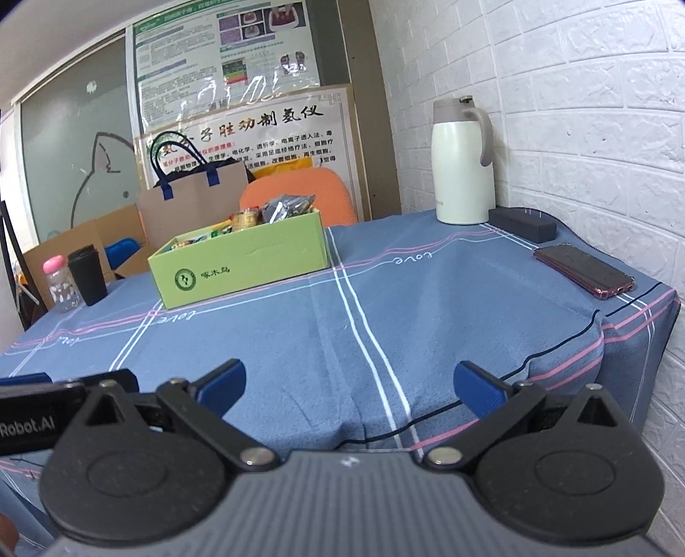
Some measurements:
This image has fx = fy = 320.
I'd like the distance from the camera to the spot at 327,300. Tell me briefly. The camera is separated from the spot at 327,300 by 37.4 centimeters.
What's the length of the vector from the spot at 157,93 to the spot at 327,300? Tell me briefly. The Euclidean distance from the spot at 157,93 to the spot at 327,300 measures 136.4 centimeters.
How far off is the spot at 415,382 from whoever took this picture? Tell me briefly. The z-distance from the camera to the spot at 415,382 is 22.4 centimeters.
